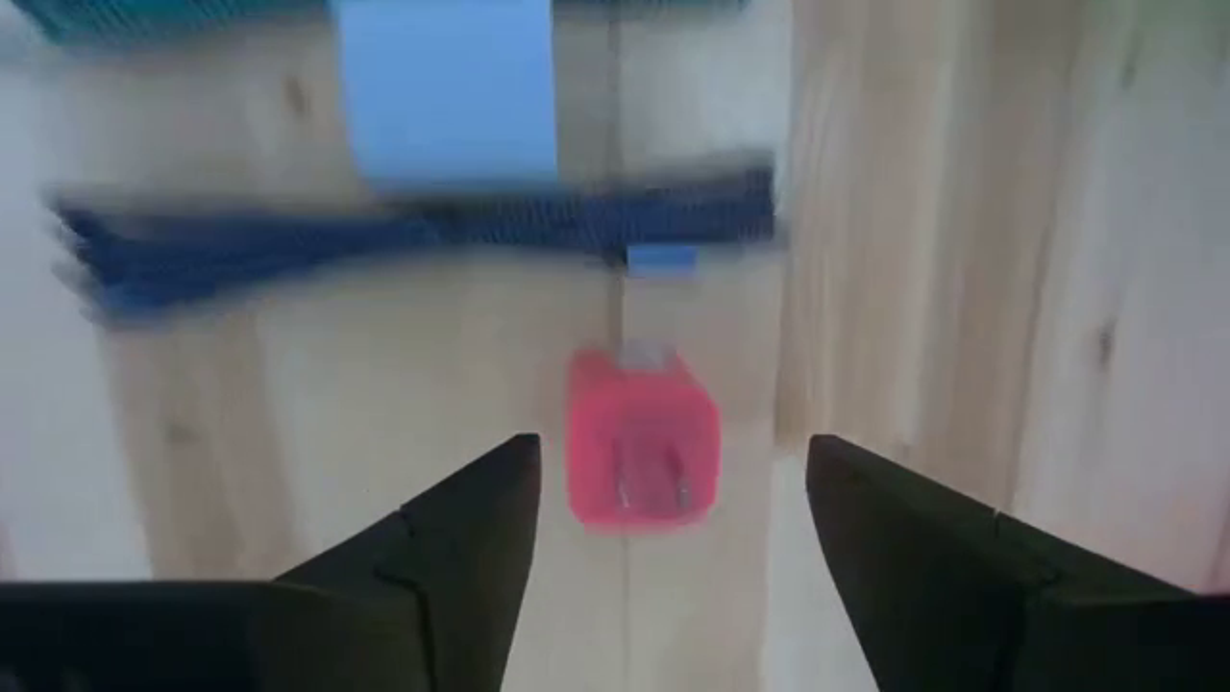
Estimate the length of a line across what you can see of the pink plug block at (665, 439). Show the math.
True span ≈ 3.4 cm
Opposite edges: (567, 439), (719, 439)
Apparent span = 719 − 567 = 152 px
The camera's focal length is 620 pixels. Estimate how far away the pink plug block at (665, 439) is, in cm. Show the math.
Depth = focal length × true span ÷ apparent span = 620 × 3.4 ÷ 152 = 13.9 cm
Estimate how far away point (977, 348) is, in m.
0.182
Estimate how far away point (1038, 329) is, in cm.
18.3
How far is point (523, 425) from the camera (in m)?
0.174
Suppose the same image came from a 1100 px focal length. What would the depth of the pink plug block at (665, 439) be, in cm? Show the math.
Depth = focal length × true span ÷ apparent span = 1100 × 3.4 ÷ 152 = 24.6 cm
